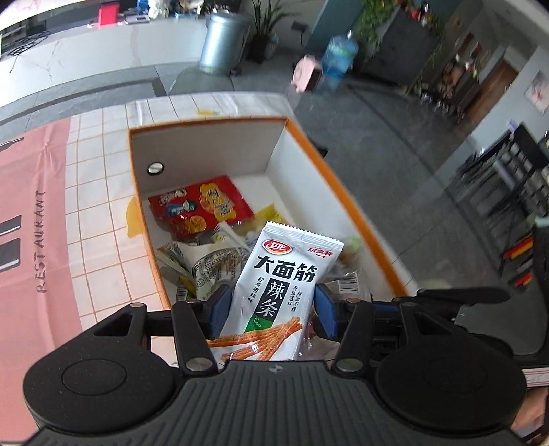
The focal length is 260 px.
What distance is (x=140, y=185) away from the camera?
0.29 meters

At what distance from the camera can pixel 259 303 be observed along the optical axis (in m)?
0.14

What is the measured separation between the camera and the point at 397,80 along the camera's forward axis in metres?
2.47

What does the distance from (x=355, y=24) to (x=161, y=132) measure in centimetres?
263.6

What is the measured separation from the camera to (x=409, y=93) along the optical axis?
2821 millimetres

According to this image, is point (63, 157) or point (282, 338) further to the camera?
point (63, 157)

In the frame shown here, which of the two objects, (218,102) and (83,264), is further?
(218,102)

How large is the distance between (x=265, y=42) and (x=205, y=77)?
2.014ft

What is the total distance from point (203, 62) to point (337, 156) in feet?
3.38

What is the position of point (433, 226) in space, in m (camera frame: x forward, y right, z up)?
(1.276, 0.912, 0.014)

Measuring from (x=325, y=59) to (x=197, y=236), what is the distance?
7.615ft

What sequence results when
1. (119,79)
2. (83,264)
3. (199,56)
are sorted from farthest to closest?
(199,56) > (119,79) > (83,264)

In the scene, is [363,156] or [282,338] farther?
[363,156]

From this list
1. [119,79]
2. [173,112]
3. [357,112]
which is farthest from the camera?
[357,112]

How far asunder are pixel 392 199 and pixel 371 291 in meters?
1.11

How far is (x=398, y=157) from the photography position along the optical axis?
5.059ft

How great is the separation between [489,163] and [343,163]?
191.3cm

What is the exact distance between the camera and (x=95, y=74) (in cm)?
104.2

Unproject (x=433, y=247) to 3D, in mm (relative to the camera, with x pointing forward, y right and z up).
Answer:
(1176, 846, -98)

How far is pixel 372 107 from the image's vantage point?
1.90m

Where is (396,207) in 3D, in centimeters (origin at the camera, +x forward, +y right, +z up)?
(122.6, 62.9, 11.5)

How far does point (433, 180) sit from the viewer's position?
1.59 meters

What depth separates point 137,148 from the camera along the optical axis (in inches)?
9.49
